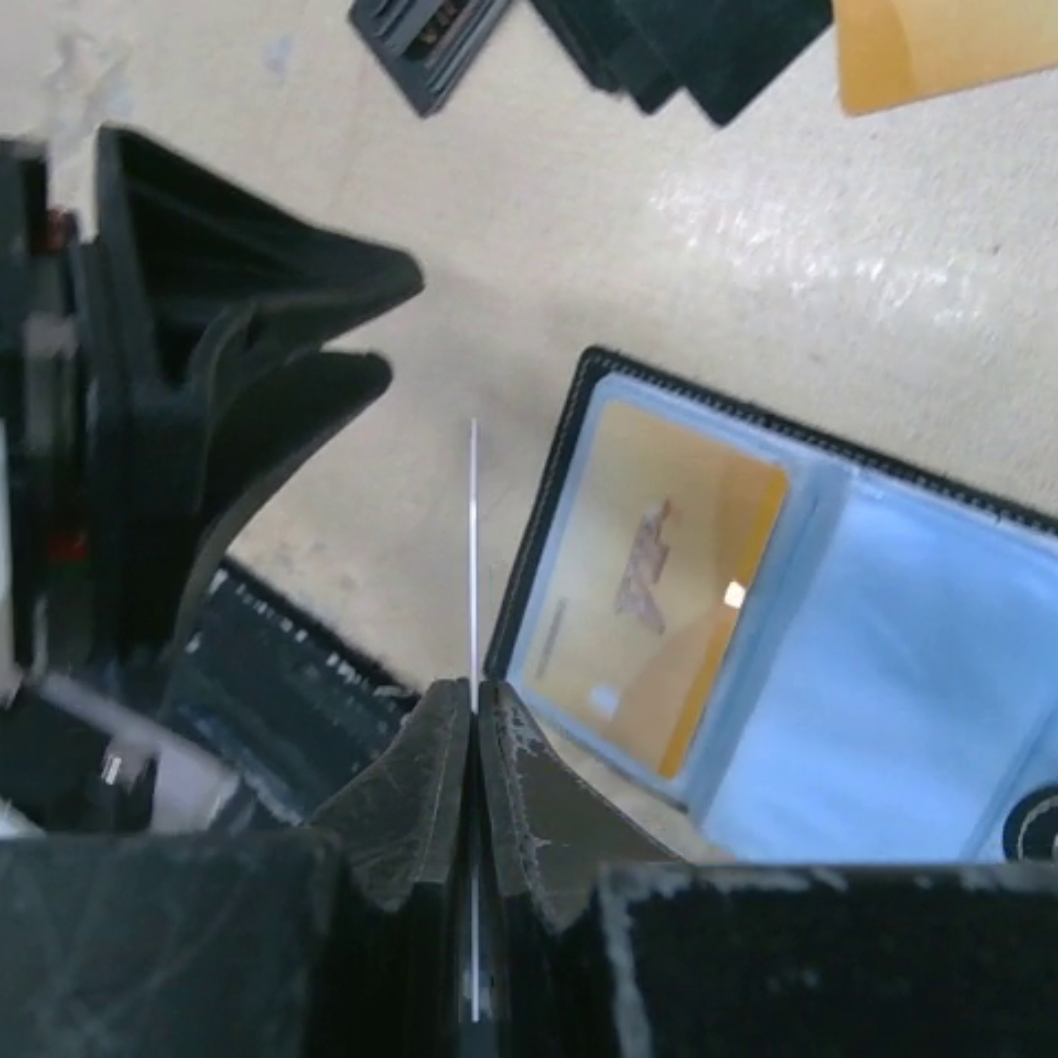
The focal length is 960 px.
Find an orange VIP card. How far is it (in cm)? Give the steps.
Pixel: (675, 497)
Edges: (586, 729), (699, 432)
Size in pixels = √((699 - 586)² + (729 - 432)²) = 318 px
True size ≈ 8.5 cm
Distance from the camera = focal length × true size / size in pixels = 960 × 8.5 / 318 = 25.7 cm
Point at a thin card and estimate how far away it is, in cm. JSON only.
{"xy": [922, 49], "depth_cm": 20.1}
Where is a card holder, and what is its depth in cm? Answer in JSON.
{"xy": [851, 651], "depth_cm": 21.2}
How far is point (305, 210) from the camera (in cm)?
33.2
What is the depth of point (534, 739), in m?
0.113
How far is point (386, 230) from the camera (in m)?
0.307
